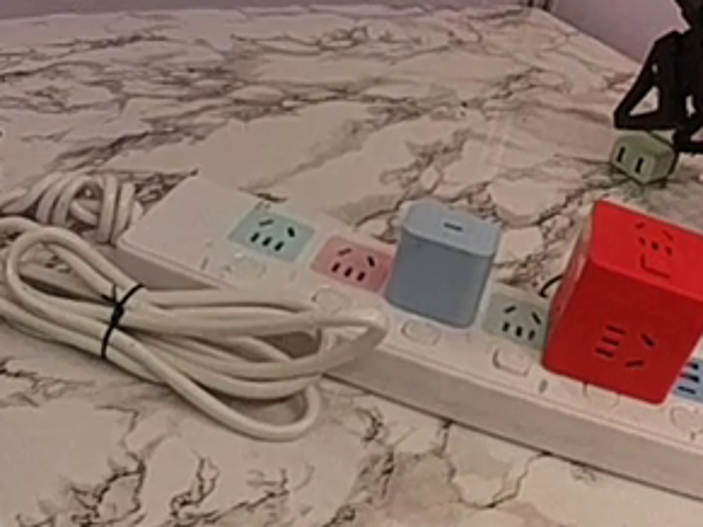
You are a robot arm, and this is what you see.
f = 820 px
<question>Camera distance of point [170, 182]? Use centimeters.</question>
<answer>About 47.0 centimeters</answer>
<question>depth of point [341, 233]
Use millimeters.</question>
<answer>About 407 millimeters</answer>
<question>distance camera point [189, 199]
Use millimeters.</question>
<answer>About 402 millimeters</answer>
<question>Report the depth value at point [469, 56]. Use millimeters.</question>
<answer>About 764 millimeters</answer>
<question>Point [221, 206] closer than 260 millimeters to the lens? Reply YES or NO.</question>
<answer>NO</answer>
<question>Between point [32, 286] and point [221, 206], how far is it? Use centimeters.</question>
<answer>About 10.5 centimeters</answer>
